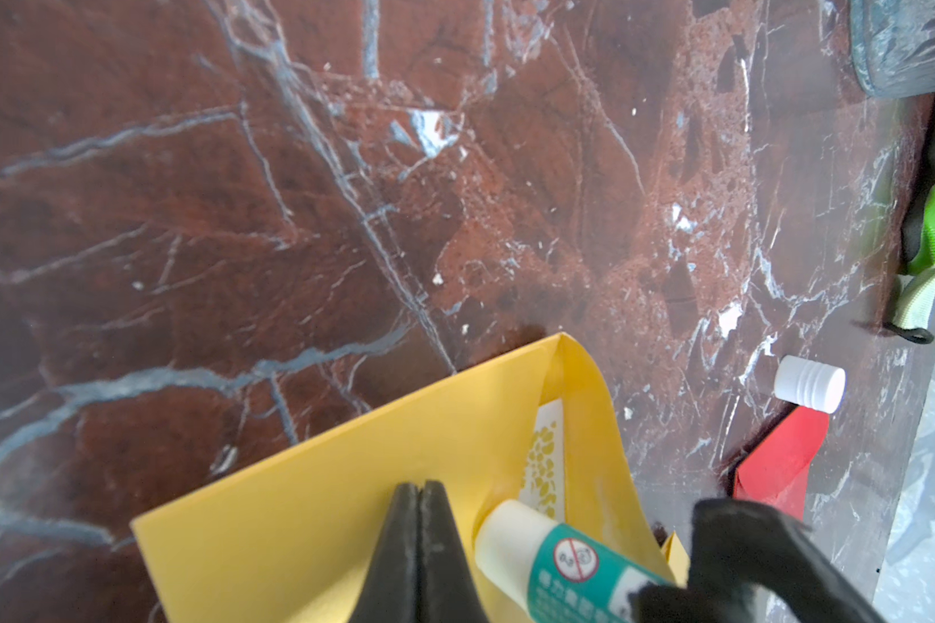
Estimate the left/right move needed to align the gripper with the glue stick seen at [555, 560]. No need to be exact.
3 cm to the right
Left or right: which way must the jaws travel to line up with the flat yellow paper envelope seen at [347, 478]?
left
